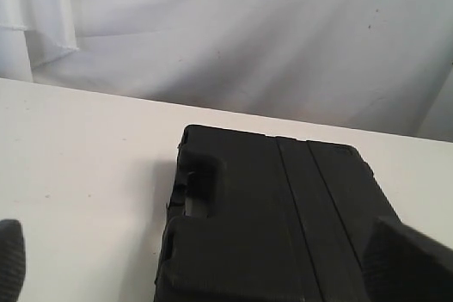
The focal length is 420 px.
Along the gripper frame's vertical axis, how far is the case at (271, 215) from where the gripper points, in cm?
11.1 cm down.
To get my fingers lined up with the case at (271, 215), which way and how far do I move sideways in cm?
6.6 cm to the right.
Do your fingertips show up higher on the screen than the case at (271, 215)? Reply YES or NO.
NO.
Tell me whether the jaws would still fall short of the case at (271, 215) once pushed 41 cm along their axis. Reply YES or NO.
NO.
